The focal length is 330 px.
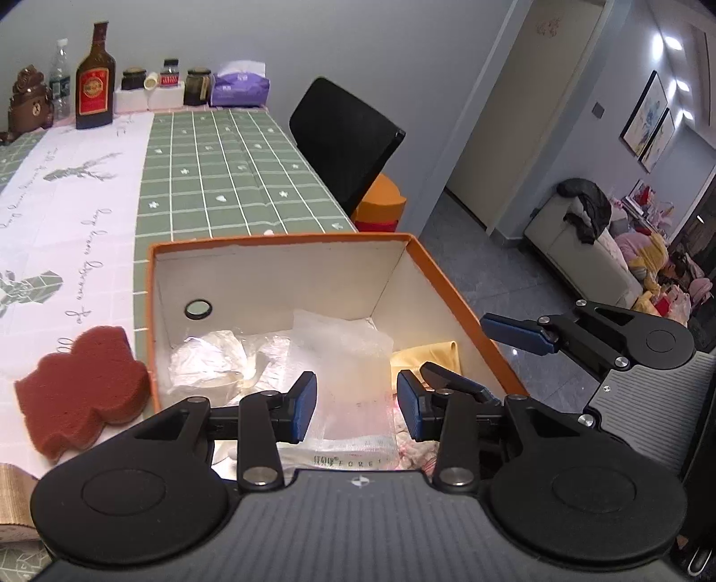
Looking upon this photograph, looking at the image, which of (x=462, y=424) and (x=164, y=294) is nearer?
(x=462, y=424)

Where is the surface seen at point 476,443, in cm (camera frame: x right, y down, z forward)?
(2.8, 3.5, 7.2)

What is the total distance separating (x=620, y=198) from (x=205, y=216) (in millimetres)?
3781

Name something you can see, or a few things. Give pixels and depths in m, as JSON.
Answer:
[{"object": "red sponge", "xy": [83, 394], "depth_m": 0.171}, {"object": "orange box", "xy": [287, 241], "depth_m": 0.231}]

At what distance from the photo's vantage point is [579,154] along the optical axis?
1820 millimetres

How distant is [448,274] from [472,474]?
1.818 m

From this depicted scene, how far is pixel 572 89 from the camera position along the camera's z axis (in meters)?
1.483

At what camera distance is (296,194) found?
1.597ft

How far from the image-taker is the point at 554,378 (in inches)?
58.44

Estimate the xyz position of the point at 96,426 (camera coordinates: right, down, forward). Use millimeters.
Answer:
(-191, 93, 173)

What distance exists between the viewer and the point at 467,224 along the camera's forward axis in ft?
7.750

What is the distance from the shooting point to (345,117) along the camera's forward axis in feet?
1.955

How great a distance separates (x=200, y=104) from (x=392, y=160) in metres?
0.759

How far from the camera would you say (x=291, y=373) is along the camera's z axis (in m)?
0.224

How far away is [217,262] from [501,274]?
2082mm

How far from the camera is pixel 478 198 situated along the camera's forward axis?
7.884 feet

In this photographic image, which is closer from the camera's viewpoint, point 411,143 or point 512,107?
point 411,143

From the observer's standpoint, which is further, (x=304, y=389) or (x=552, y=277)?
(x=552, y=277)
